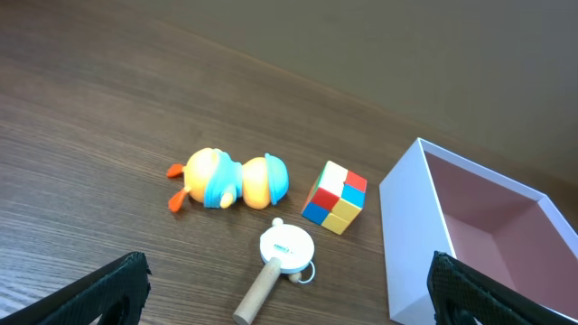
[request] How far is the spot at pixel (519, 97) from where the picture was taken? Reply in plain English.
[reply] Estimated at 60.3cm.
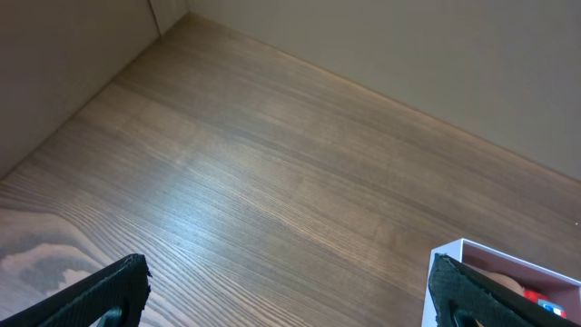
[request] How far is the spot at pixel (428, 217) from where the picture was taken? Reply in plain English.
[reply] Estimated at 55.6cm.
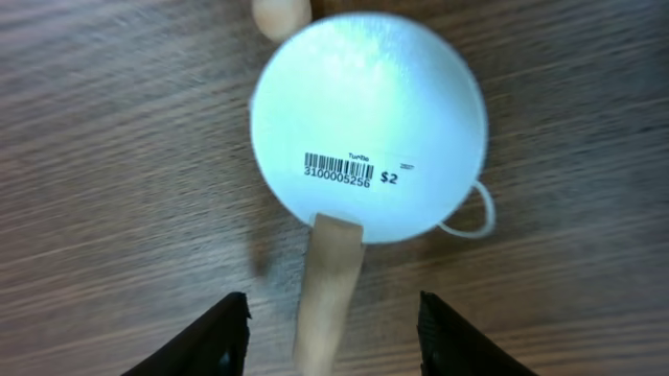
[request] How far is the spot at pixel (171, 143) from where the picture was taken? Reply in plain English.
[reply] Estimated at 8.7cm.
